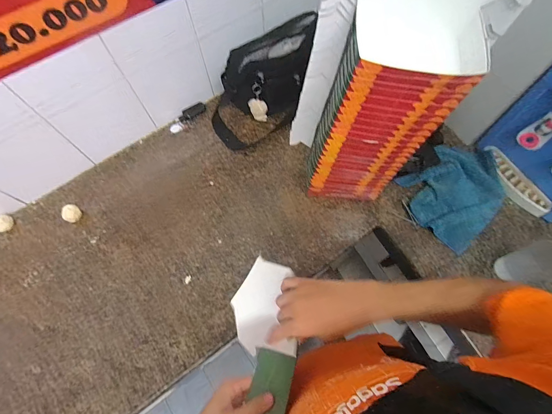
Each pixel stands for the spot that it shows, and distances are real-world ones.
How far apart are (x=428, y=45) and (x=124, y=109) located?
0.717 m

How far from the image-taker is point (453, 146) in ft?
2.684

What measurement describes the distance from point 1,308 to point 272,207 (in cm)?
69.5

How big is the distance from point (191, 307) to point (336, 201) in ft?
1.452

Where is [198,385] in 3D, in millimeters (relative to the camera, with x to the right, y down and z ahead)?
(-357, 824, 1397)

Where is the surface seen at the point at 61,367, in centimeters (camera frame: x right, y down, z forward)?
(-47.7, 35.7, 67.6)

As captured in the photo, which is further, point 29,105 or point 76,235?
point 76,235

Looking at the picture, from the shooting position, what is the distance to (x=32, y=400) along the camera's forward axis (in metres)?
0.654

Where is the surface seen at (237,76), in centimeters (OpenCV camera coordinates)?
(-10.2, -34.7, 80.8)

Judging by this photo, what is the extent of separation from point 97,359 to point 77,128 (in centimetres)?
55.7

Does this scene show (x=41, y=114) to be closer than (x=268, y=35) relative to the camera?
Yes

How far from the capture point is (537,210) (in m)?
0.743

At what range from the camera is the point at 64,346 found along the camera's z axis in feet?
2.260

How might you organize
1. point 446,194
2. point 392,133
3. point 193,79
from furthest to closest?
1. point 193,79
2. point 446,194
3. point 392,133

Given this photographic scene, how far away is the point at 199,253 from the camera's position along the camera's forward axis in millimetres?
758

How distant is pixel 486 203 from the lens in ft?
2.516

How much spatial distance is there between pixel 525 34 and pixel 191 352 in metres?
0.979

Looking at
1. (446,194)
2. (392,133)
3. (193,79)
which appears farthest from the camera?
(193,79)

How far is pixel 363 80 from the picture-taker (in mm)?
444

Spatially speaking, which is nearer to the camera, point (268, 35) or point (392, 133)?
point (392, 133)

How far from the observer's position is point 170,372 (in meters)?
0.659

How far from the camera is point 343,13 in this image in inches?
18.47

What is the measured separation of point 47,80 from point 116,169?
280mm
